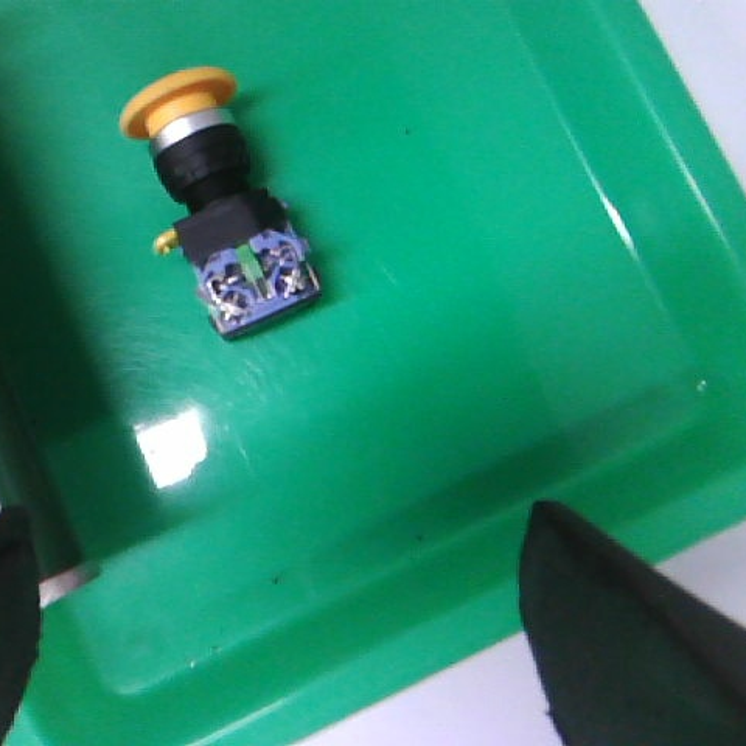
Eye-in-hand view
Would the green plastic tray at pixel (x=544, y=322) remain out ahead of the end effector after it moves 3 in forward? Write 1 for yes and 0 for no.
1
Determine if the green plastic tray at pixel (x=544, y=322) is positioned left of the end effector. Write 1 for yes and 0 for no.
0
